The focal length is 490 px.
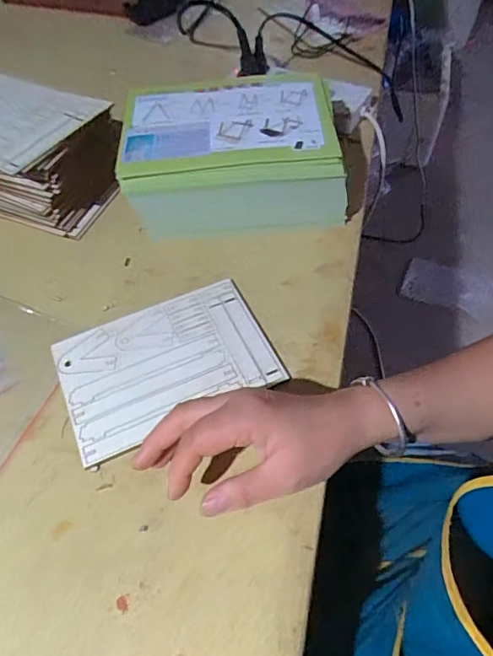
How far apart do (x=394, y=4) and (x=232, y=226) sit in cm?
72.8

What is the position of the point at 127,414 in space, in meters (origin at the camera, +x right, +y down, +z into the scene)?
(-0.099, 0.071, 0.405)

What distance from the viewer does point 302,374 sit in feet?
1.394

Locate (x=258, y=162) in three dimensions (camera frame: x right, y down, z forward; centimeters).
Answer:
(1.1, -15.5, 45.9)

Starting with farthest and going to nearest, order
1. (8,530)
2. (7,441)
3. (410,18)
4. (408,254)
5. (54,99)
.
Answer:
(408,254) → (410,18) → (54,99) → (7,441) → (8,530)

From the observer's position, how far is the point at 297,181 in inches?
18.66

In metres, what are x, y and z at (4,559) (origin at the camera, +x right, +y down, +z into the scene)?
(-0.174, 0.167, 0.353)

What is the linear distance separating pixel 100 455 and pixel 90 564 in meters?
0.078

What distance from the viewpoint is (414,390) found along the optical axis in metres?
0.371

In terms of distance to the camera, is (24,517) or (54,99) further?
(54,99)

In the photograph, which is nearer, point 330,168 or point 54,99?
point 330,168

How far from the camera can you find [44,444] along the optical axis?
1.315 ft

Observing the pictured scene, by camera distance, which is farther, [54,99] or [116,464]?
[54,99]

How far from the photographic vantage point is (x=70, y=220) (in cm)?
52.9

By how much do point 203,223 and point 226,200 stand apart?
0.042m

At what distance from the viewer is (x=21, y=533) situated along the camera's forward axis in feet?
1.192

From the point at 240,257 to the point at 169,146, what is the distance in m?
0.128

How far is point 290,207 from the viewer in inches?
19.66

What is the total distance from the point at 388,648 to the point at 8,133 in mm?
579

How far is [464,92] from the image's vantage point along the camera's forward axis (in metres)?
1.697

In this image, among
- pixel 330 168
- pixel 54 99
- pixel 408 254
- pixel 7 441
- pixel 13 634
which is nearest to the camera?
pixel 13 634

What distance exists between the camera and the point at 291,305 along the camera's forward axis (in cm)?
47.3

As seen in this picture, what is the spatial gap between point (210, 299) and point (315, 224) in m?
0.145
